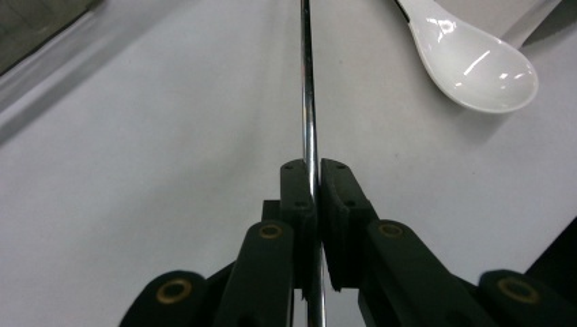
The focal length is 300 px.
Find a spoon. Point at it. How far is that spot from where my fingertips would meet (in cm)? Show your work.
Where the fingertips would meet: pixel (313, 183), depth ~ 11.4 cm
Spoon: pixel (479, 71), depth ~ 16.0 cm
Forward = object depth - fingertip depth = 16.0 - 11.4 = 4.6 cm
Right of the fingertips ~ 9.5 cm
Down from the fingertips ~ -5.8 cm
Total distance = sqrt(forward**2 + right**2 + down**2) = sqrt(4.6**2 + 9.5**2 + (-5.8)**2) = 12.0 cm
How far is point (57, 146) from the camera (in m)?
0.141
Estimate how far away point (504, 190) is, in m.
0.155
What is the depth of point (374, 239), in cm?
6.8
